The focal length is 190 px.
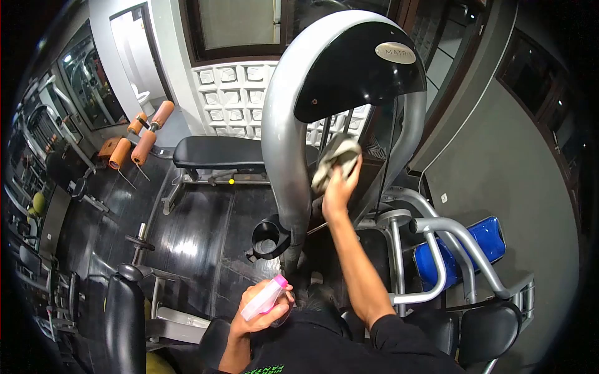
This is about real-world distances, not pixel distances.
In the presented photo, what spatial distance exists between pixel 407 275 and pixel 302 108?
1.415 metres

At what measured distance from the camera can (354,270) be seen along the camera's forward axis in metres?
0.353

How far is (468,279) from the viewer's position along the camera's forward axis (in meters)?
0.752

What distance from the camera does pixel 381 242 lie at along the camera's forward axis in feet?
5.018

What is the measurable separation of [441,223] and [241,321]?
658mm

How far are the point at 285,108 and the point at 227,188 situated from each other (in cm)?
152.4

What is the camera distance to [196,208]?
1.620 metres

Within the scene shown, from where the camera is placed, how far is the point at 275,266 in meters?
1.429

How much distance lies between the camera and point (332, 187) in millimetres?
366

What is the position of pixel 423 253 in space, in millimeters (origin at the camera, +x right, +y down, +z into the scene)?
(809, 401, 1010)

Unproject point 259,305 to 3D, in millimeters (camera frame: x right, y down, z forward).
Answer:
(-56, 160, 230)

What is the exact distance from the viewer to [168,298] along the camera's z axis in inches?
42.34

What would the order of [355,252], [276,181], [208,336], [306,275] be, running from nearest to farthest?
[355,252], [276,181], [208,336], [306,275]

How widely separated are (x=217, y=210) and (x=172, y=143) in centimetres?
99.7

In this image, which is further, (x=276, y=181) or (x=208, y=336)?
(x=208, y=336)

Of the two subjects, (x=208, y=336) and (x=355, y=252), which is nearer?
(x=355, y=252)

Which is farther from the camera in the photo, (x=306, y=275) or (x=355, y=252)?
(x=306, y=275)

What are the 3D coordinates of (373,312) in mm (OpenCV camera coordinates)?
(154, 250, 317)

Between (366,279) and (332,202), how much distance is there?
17.2cm

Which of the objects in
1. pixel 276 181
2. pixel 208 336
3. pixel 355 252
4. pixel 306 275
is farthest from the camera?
pixel 306 275

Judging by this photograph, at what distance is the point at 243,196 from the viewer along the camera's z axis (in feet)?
5.534

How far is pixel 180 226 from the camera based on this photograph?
1.501m

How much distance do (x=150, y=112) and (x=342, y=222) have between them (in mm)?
3310
